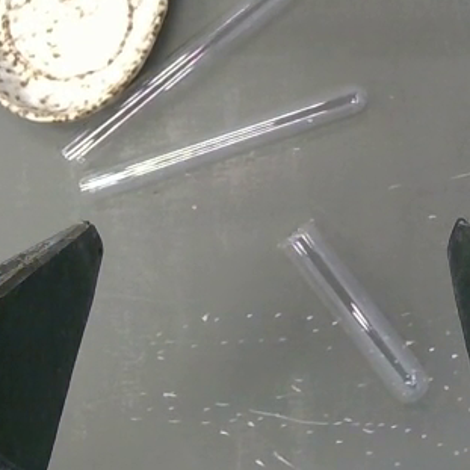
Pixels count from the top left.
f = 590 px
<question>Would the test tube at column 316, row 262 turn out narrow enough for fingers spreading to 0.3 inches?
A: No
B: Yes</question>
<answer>A</answer>
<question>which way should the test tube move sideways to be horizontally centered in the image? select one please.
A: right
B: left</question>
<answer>B</answer>
